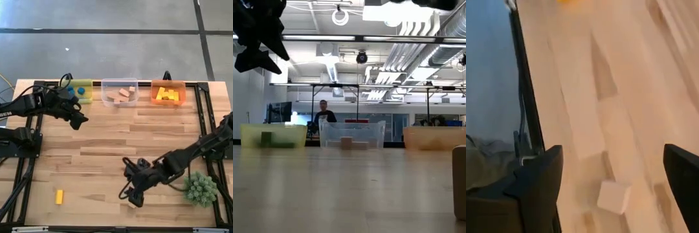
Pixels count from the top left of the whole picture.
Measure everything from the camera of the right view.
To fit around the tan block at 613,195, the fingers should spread 1.5 in.
